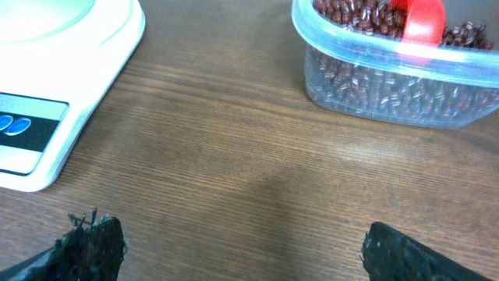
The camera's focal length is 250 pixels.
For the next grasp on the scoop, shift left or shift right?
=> right
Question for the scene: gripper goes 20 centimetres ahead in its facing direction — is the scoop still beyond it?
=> no
